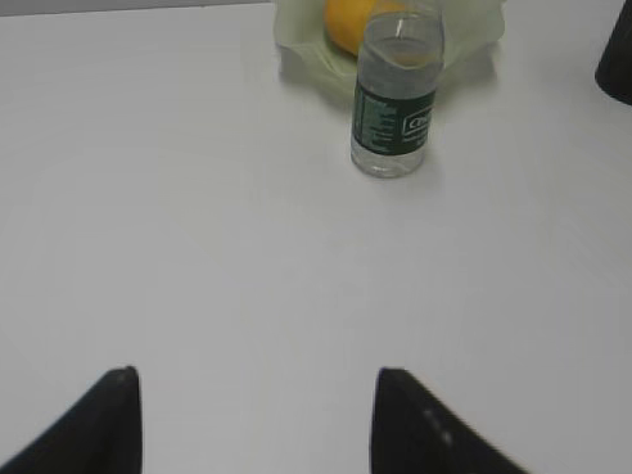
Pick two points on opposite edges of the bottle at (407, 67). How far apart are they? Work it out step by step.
Actual span ≈ 5.6 cm
Opposite edges: (359, 63), (441, 71)
Apparent span = √((441 − 359)² + (71 − 63)²) = 82 px
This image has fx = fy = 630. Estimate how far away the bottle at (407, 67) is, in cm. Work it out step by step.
Depth = focal length × actual span / apparent span = 630 × 5.6 / 82 = 43.0 cm
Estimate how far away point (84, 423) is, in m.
0.094
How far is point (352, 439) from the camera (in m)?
0.360
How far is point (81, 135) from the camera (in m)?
0.559
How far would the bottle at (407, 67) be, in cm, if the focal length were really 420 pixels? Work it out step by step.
Depth = focal length × actual span / apparent span = 420 × 5.6 / 82 = 28.7 cm
